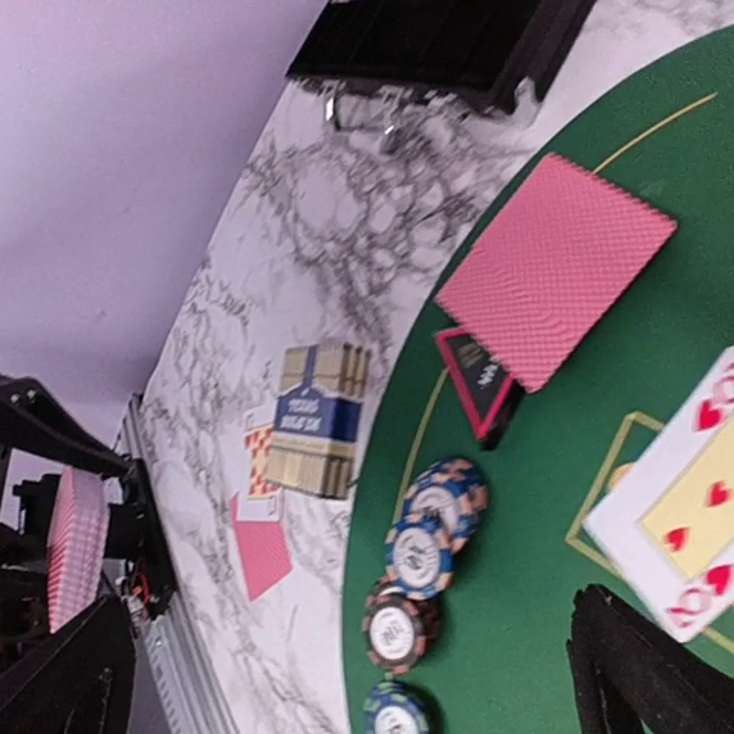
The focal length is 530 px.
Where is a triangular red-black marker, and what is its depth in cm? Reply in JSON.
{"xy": [488, 390], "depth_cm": 22.5}
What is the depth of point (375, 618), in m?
0.24
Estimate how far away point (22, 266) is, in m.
0.54
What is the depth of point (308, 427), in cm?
31.1
